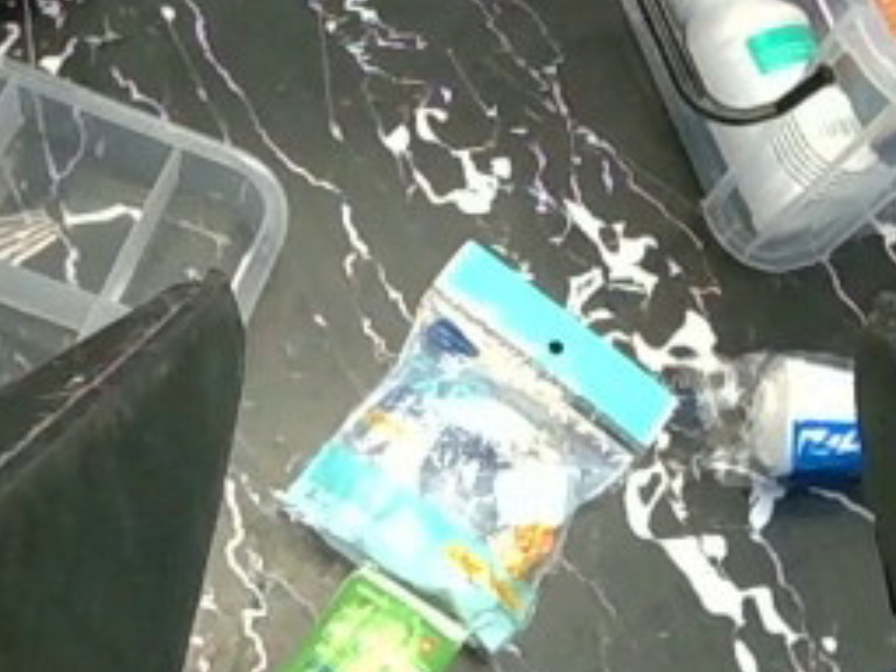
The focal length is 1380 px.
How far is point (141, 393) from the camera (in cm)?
11.6
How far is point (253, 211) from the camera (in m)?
0.398
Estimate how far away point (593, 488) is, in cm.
39.2
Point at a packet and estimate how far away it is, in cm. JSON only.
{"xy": [505, 414], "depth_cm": 38.6}
